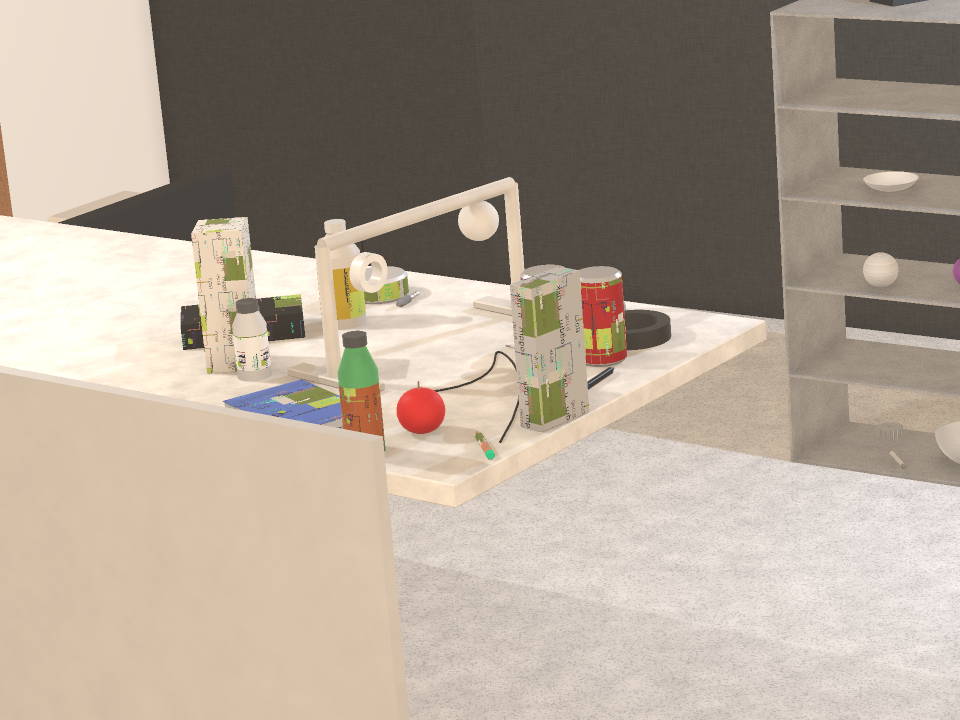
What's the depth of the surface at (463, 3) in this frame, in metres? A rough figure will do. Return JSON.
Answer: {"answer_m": 6.5}
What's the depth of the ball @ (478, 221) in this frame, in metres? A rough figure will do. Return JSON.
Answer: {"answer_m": 3.8}
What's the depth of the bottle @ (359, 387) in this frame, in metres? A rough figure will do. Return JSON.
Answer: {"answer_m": 3.3}
